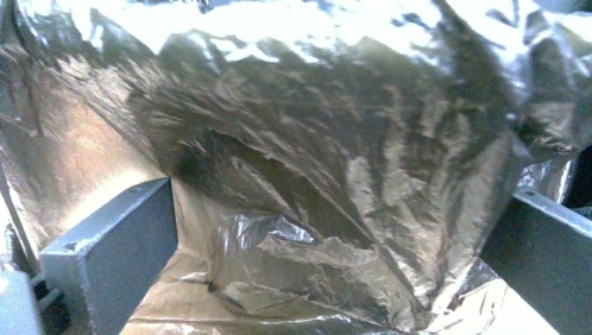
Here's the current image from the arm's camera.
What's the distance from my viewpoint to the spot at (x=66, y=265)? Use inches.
The spot at (x=66, y=265) sits about 2.2 in away.
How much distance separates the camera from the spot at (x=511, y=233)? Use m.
0.079 m from the camera.
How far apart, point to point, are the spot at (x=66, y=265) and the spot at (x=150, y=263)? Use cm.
2.6 cm or so.
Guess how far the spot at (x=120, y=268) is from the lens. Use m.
Depth: 0.068 m.
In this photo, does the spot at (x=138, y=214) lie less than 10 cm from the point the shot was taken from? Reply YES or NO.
YES.
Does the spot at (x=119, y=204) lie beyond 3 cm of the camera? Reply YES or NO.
YES.
